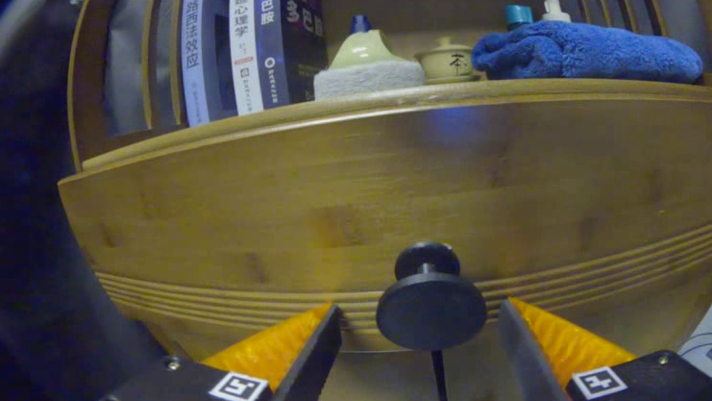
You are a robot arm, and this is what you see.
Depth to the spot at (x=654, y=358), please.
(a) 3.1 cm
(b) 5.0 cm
b

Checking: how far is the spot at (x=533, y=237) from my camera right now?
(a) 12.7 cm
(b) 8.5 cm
a

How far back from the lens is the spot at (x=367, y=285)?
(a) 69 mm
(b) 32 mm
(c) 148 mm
c

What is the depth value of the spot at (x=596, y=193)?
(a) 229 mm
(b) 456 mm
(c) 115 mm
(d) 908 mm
c

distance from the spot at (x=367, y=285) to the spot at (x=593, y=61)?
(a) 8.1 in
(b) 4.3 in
a

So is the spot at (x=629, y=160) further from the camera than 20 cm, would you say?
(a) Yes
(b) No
b

